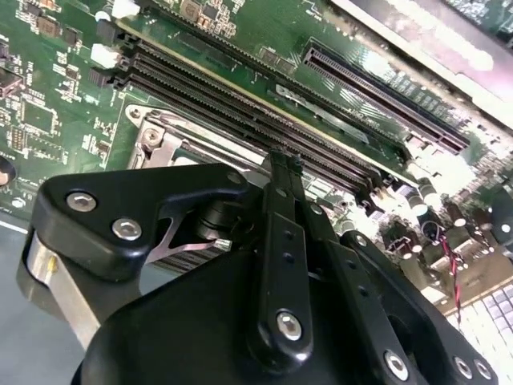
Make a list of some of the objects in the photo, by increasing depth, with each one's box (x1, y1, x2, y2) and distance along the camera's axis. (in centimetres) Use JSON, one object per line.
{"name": "green motherboard", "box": [0, 0, 513, 219], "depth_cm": 16.6}
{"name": "red and black wire", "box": [440, 237, 462, 329], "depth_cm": 17.4}

